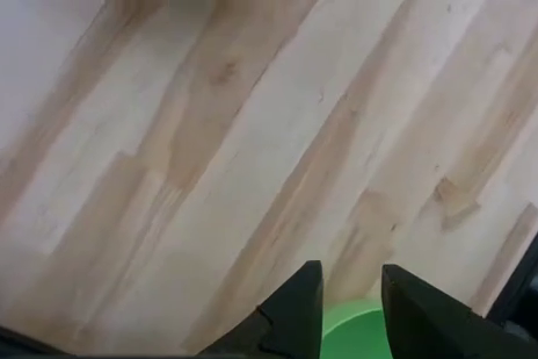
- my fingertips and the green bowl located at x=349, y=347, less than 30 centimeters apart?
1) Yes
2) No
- 1) Yes
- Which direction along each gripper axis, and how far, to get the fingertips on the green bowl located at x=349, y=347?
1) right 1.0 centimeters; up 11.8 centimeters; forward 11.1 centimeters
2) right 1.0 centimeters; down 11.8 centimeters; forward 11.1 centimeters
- 2) right 1.0 centimeters; down 11.8 centimeters; forward 11.1 centimeters
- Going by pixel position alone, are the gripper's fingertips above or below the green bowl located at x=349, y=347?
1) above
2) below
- 1) above
